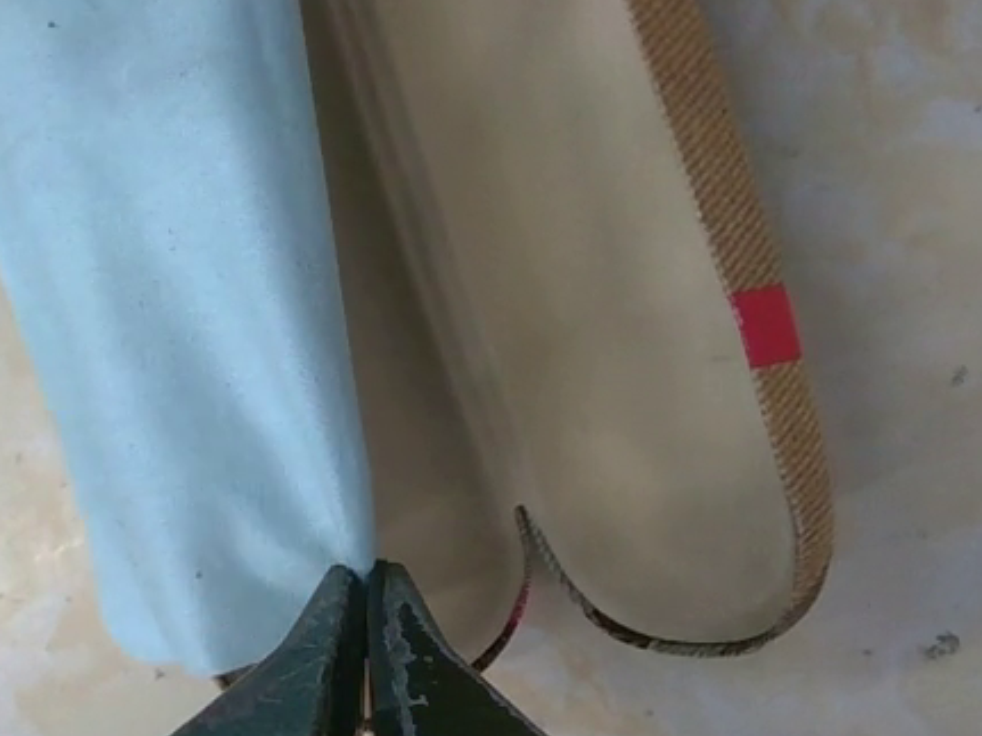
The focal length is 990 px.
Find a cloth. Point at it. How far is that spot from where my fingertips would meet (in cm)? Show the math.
Where the fingertips would meet: at (368, 590), depth ≈ 14.9 cm
Cloth: at (108, 7), depth ≈ 14.3 cm
Forward = object depth - fingertip depth = 14.3 - 14.9 = -0.6 cm
Right of the fingertips ≈ -3.8 cm
Down from the fingertips ≈ -8.5 cm
Total distance = √(forward² + right² + down²) = √((-0.6)² + (-3.8)² + (-8.5)²) = 9.3 cm
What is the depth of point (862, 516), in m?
0.163
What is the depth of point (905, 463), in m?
0.159
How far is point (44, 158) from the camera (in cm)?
14.7
